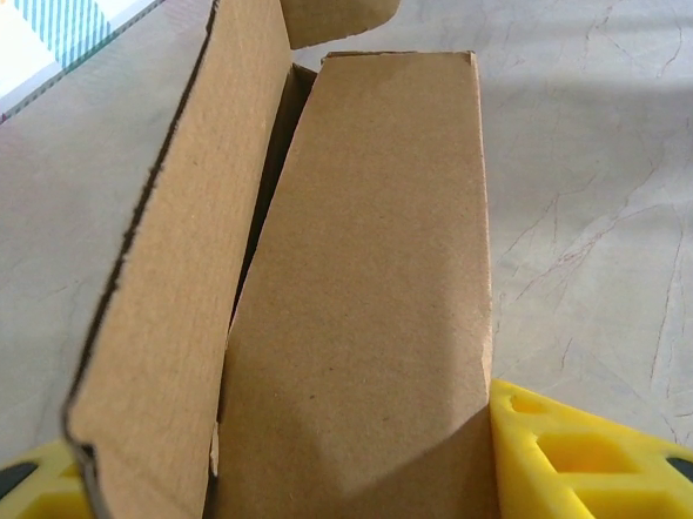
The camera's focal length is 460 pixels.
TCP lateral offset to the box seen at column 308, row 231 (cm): 1 left
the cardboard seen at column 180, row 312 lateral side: left
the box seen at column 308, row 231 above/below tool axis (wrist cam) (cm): 3 up
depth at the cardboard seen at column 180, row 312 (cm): 6
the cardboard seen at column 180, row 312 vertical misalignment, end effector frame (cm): 3 up
